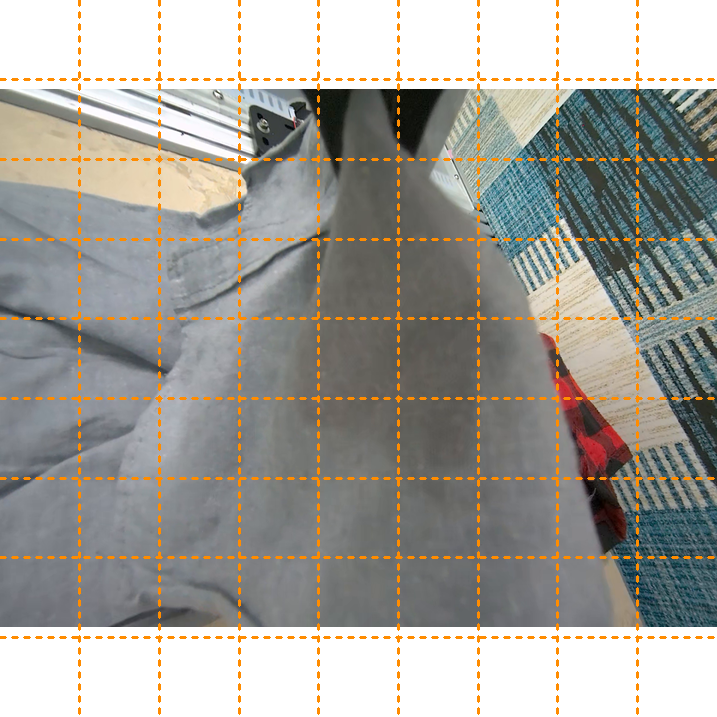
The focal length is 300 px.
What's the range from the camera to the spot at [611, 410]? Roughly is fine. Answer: It's roughly 399 millimetres from the lens.
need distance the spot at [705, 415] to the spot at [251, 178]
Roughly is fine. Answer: Best guess: 517 millimetres.
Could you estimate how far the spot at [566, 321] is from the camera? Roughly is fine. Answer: About 448 millimetres from the camera.
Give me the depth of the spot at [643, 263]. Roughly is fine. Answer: Somewhere near 372 millimetres.
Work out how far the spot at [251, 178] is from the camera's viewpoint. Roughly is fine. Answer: It's 210 millimetres away.
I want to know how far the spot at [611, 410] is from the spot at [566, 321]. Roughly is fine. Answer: approx 135 millimetres
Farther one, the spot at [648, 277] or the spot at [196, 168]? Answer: The spot at [648, 277].
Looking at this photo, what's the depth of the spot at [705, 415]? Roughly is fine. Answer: 324 millimetres from the camera.
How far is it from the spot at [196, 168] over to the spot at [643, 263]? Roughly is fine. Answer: My estimate is 521 millimetres.
